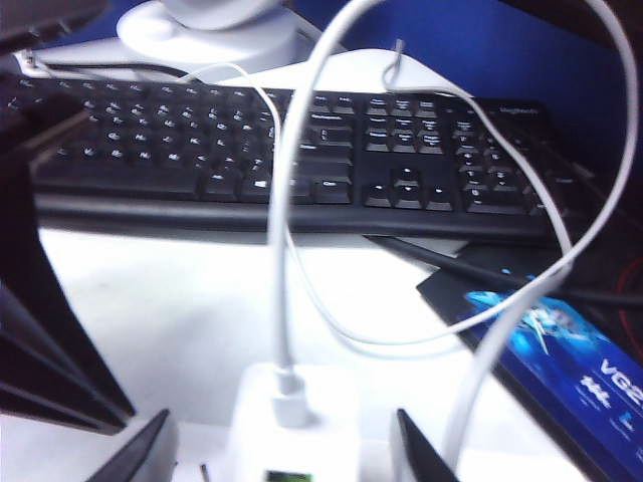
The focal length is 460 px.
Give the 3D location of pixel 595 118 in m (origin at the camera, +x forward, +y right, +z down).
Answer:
(0.350, 0.204, -0.092)

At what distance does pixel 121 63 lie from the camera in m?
0.486

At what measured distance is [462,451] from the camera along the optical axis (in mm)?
208

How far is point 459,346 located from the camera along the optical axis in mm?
248

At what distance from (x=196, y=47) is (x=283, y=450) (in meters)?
0.460

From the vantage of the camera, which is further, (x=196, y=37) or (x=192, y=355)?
(x=196, y=37)

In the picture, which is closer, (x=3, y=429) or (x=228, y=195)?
(x=3, y=429)

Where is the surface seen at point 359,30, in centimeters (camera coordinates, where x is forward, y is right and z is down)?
(56.4, 3.9, -25.7)

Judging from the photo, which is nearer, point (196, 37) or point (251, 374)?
point (251, 374)

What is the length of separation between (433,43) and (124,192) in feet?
1.131

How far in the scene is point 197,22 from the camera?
0.492 meters

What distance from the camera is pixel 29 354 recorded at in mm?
124

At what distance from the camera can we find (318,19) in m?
0.598

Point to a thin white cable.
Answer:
[280,250]

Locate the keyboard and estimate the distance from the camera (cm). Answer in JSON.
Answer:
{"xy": [304, 151], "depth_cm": 31.4}

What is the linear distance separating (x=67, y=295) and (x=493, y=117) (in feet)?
1.035

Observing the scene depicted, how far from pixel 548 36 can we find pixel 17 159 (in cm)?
37.5

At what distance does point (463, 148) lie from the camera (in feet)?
1.059

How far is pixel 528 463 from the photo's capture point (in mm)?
208
